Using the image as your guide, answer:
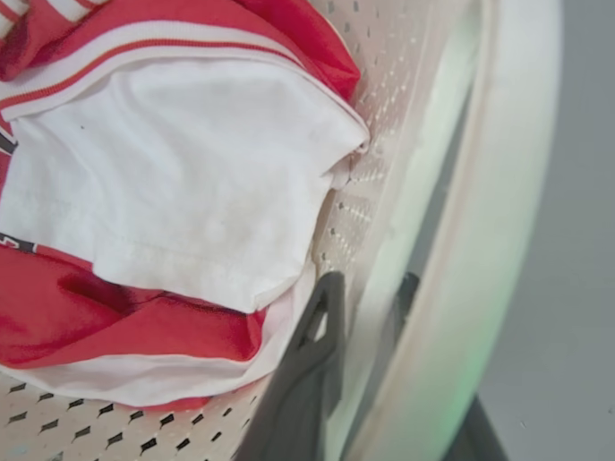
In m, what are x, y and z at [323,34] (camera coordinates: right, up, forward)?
(0.008, 0.095, 0.220)

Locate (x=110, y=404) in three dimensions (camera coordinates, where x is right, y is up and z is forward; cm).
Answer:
(-8.8, -7.8, 20.3)

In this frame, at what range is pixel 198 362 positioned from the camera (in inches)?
7.99

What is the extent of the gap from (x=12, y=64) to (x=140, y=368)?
5.91 inches

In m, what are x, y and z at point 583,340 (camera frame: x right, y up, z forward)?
(0.187, -0.075, 0.277)

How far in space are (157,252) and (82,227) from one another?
3.2cm

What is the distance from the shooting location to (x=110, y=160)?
0.20 m

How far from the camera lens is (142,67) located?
20.4 cm

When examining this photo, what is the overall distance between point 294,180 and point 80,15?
4.64 inches

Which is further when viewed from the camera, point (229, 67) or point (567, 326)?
point (567, 326)

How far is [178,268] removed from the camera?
0.21m

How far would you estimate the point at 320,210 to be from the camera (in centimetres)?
22.9

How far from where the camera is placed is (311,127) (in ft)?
0.69

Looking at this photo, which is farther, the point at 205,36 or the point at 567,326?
the point at 567,326

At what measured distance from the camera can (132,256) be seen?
208 mm

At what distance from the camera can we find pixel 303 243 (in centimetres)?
21.3

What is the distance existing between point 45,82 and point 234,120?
3.34 inches

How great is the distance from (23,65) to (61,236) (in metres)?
0.08

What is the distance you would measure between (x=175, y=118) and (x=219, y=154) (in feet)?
0.08

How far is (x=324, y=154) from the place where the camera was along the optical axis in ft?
0.70

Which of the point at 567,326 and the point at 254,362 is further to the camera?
the point at 567,326
